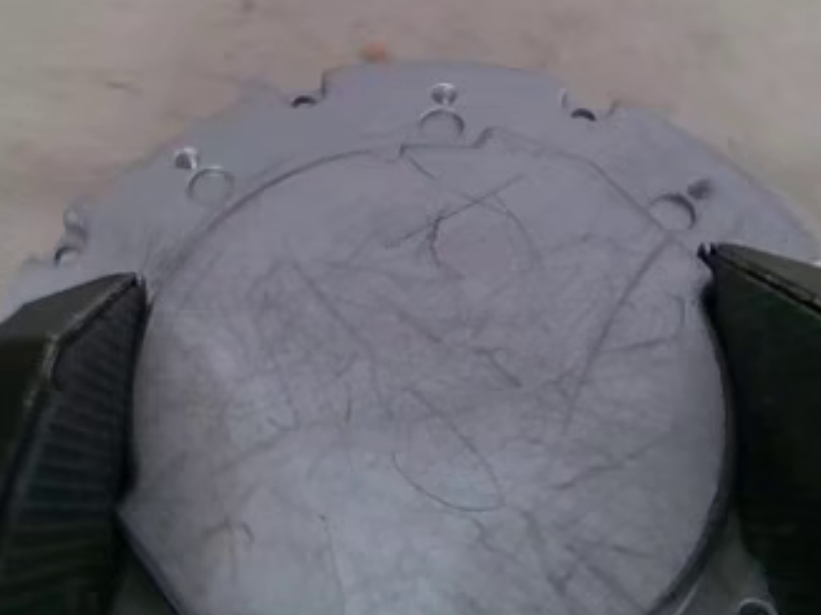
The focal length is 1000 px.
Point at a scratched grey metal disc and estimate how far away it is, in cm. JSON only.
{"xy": [426, 505], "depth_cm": 8.5}
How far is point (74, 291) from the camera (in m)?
0.09
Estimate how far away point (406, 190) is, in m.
0.10
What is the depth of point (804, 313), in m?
0.08
